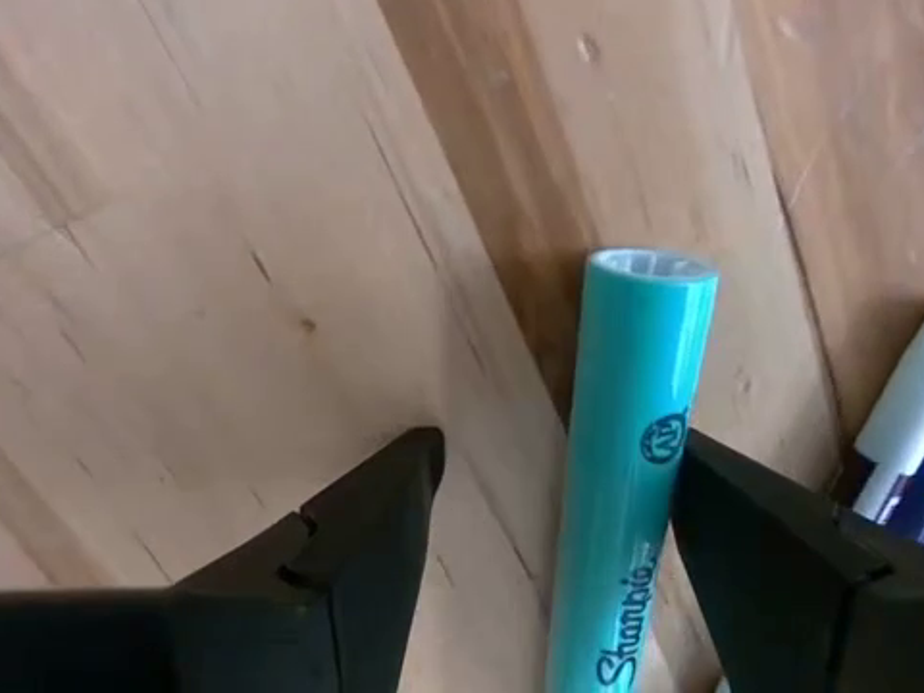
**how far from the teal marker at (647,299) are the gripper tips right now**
0.043 metres

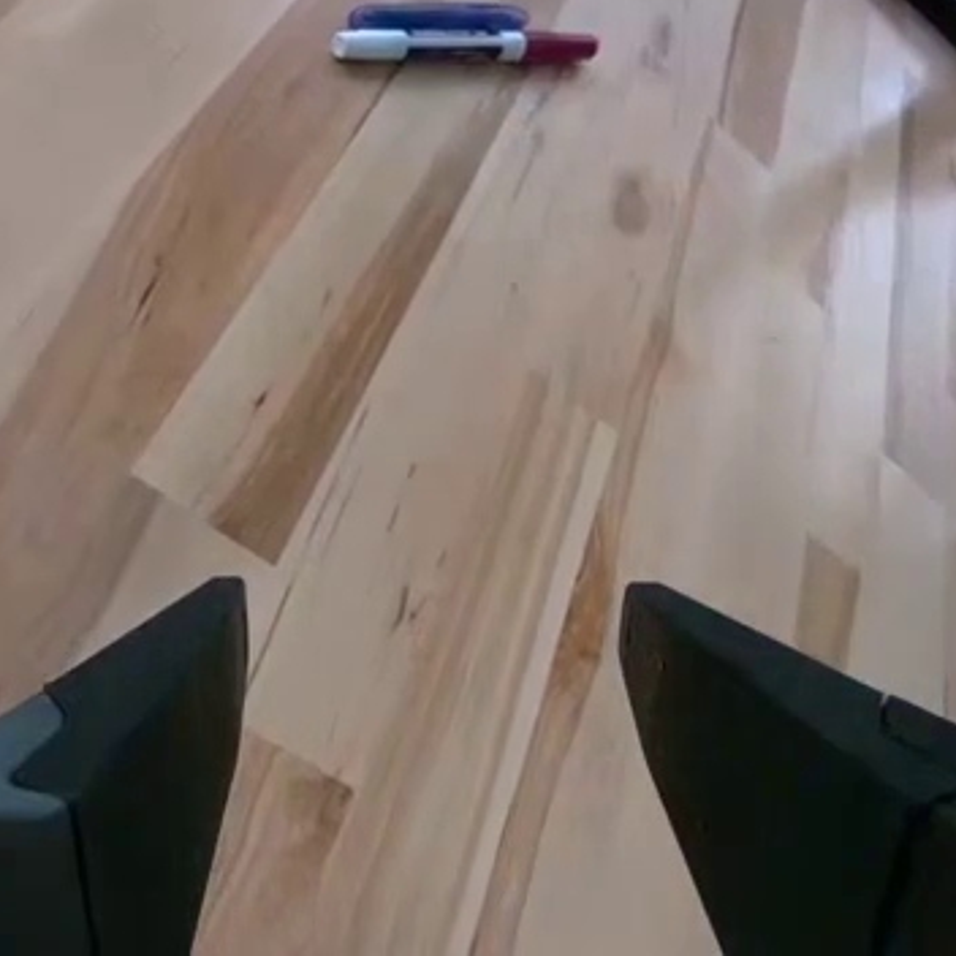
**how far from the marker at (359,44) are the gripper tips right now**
0.268 metres

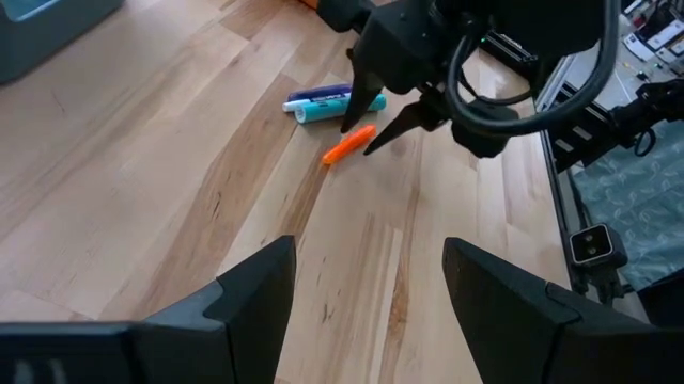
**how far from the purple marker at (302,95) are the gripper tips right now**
0.277 metres

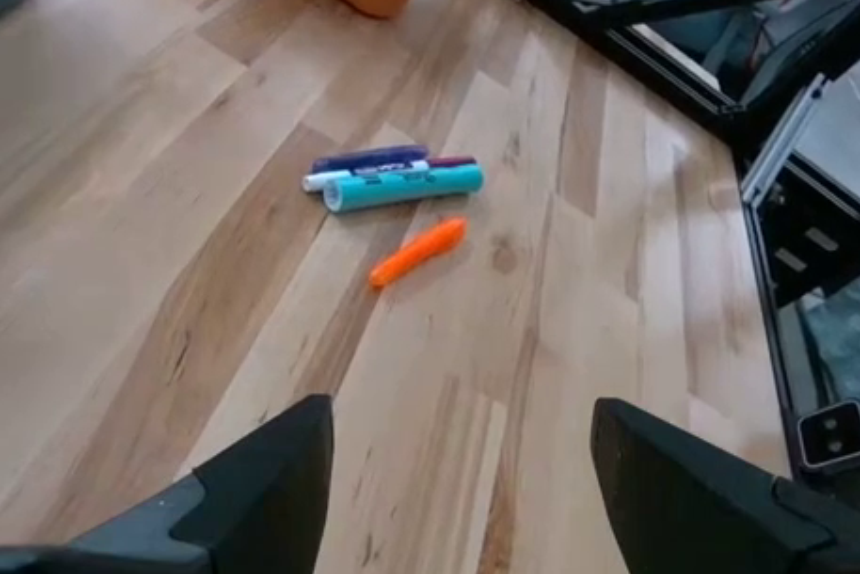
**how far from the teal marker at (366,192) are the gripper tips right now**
0.258 metres

